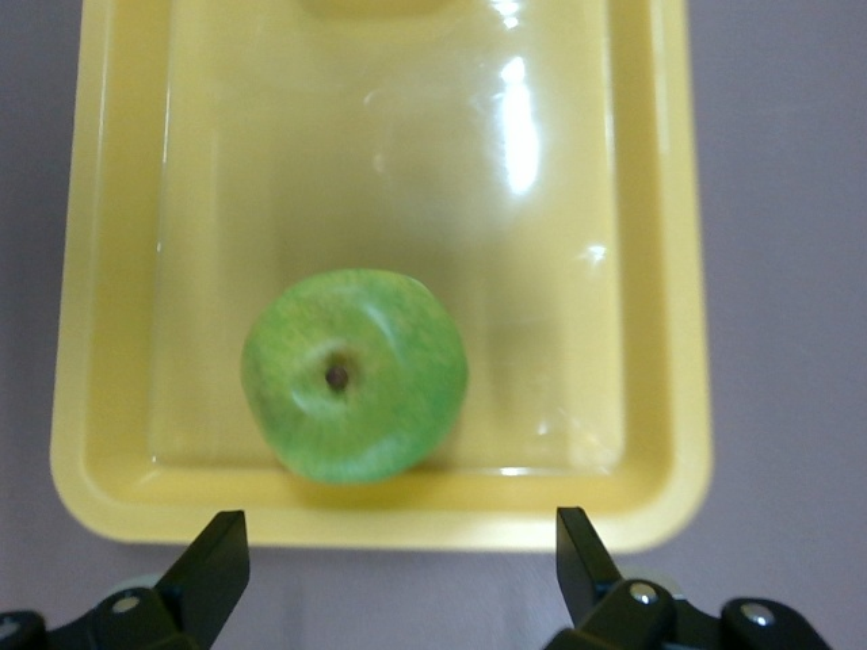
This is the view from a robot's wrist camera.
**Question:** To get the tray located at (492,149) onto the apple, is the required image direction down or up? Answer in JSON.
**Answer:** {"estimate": "down"}

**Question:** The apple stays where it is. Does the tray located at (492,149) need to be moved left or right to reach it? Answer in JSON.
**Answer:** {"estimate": "left"}

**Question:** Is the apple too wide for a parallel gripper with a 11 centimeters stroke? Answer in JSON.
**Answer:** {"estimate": false}

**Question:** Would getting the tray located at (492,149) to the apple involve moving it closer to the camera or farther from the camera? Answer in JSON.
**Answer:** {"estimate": "closer"}

